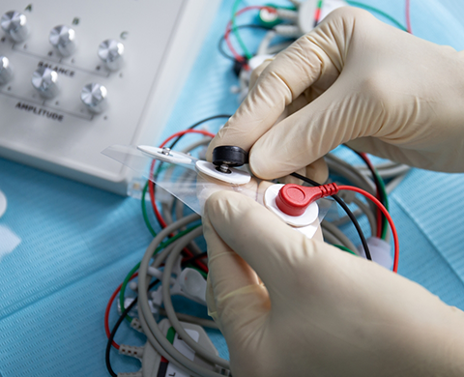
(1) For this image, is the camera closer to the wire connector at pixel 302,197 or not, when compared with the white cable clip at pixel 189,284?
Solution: yes
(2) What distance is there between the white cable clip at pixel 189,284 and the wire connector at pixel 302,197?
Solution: 4 inches
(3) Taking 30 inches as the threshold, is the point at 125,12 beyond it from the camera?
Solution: no
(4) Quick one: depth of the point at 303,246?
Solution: 10 inches
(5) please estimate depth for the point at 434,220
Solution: 15 inches
